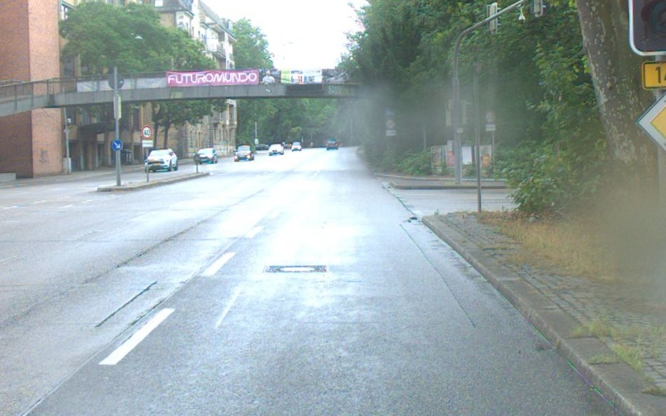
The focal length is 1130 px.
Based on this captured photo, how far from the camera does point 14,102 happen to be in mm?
67315

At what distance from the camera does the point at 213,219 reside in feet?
84.2

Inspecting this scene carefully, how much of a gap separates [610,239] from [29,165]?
218ft

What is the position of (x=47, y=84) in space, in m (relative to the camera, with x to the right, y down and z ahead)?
(-18.41, -7.63, 72.76)

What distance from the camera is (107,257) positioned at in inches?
654

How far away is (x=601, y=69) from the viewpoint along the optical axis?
22277 millimetres

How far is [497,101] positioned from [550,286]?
50.3 metres

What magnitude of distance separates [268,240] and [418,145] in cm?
4373

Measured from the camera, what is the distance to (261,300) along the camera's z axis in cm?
1160

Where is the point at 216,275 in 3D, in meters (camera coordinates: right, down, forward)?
(-1.42, 0.79, 13.93)

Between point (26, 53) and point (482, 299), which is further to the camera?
point (26, 53)

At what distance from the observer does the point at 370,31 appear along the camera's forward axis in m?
70.0

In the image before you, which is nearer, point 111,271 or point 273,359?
point 273,359

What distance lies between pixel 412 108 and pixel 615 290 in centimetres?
5198

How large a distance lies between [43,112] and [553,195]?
6437 centimetres

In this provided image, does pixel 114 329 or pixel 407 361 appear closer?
pixel 407 361

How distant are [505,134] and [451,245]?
41.9 m

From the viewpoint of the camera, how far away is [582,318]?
9.37 m

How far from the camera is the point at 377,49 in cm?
6446

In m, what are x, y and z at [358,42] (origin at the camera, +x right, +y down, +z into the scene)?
(1.59, -10.01, 71.02)

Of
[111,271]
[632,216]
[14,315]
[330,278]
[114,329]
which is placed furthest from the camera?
[632,216]

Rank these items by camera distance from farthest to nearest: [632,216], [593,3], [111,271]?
[593,3] → [632,216] → [111,271]

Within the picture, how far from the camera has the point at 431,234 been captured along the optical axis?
1964cm
